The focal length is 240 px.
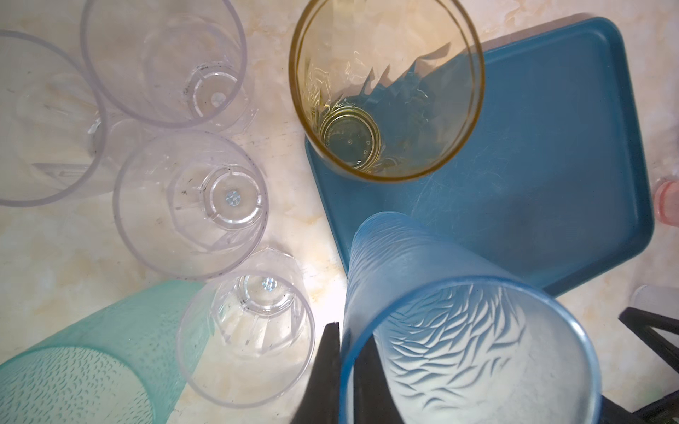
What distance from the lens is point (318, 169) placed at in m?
0.23

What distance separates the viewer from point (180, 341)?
14.0 centimetres

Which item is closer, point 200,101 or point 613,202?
point 200,101

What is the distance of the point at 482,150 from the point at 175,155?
27.9cm

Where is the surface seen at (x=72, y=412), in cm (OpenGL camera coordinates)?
(-13.0, -9.4, -11.4)

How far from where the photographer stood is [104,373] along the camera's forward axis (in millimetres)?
113

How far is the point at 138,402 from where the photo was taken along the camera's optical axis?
117mm

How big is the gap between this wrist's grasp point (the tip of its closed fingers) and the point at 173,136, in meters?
0.14

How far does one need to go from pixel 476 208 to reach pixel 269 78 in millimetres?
247

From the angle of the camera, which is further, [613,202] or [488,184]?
[613,202]

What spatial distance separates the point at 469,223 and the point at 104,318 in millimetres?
300

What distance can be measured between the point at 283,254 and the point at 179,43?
0.655 feet

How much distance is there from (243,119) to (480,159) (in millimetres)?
245

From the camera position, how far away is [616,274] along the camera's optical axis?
0.31 m

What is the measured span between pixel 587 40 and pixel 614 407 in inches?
13.30

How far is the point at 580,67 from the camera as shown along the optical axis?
0.27m

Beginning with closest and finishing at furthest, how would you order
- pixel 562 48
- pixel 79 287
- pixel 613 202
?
pixel 79 287, pixel 562 48, pixel 613 202

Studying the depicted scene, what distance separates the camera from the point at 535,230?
0.27 meters

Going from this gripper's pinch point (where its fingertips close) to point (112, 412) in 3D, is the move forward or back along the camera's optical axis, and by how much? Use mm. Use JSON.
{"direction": "forward", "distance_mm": 22}

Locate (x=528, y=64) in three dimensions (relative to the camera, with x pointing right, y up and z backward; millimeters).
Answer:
(203, 141, -260)

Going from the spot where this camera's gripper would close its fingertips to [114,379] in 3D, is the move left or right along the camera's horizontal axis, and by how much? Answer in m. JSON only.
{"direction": "left", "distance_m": 0.109}

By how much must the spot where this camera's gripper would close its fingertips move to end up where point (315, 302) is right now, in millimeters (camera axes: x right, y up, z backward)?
(-28, -46, -150)

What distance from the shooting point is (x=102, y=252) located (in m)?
0.21

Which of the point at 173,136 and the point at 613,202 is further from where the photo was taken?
the point at 613,202

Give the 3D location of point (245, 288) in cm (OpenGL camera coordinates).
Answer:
(-9.6, -7.9, -23.2)

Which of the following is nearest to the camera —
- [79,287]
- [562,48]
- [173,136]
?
[173,136]

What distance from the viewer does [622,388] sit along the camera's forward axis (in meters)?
0.32
